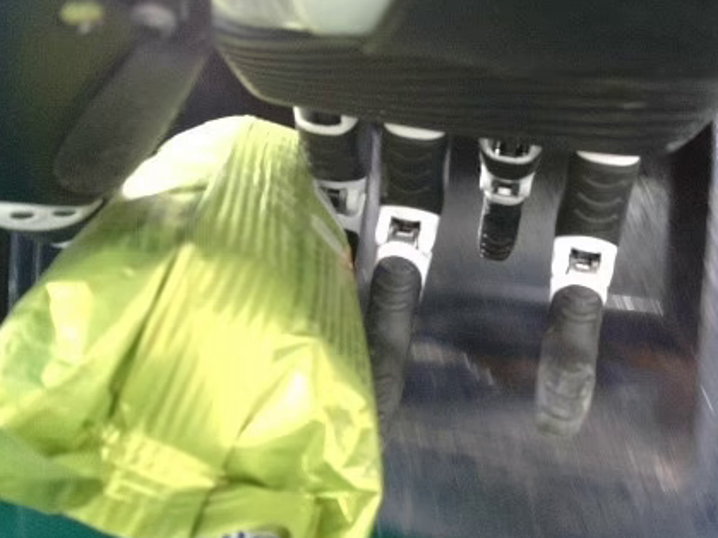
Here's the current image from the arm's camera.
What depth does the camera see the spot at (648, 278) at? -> 17.4 centimeters
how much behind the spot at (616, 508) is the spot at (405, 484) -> 3.5 centimeters
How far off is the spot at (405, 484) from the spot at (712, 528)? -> 9.8 centimeters
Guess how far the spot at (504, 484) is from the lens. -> 18.7 centimeters
